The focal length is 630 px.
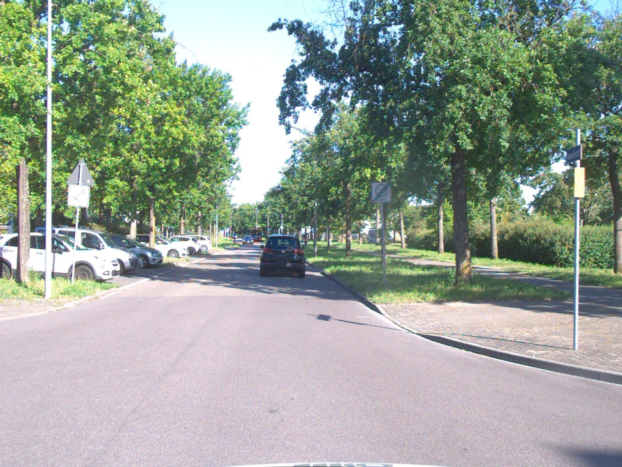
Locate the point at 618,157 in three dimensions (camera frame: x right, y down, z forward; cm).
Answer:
(1115, -262, 2278)

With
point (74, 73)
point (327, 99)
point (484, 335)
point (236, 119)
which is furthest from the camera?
point (236, 119)

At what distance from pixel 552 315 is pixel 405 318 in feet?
9.50

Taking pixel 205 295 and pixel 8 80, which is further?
pixel 205 295

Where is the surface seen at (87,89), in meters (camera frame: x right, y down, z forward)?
(-7.18, -4.41, 20.15)

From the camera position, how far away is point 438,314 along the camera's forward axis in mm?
13235

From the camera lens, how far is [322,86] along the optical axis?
18863mm

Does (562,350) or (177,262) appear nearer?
(562,350)

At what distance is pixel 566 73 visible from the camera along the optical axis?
14013 mm

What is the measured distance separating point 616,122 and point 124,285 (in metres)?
17.1

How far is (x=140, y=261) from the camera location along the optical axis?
85.1 ft

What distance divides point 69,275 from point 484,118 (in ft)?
43.5

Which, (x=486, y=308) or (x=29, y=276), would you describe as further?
(x=29, y=276)

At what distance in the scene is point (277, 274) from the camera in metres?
26.9

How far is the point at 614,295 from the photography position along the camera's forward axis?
620 inches

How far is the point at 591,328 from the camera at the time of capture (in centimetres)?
1073

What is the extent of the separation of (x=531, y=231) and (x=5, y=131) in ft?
96.6

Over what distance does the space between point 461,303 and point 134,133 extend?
23.0m

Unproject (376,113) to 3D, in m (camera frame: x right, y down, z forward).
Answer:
(1.88, -3.26, 17.84)

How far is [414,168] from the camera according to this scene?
52.9ft

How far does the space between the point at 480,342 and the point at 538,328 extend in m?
1.86

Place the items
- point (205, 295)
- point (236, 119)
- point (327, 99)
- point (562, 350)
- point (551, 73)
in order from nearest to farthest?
point (562, 350), point (551, 73), point (205, 295), point (327, 99), point (236, 119)

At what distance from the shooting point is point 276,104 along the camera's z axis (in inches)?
735
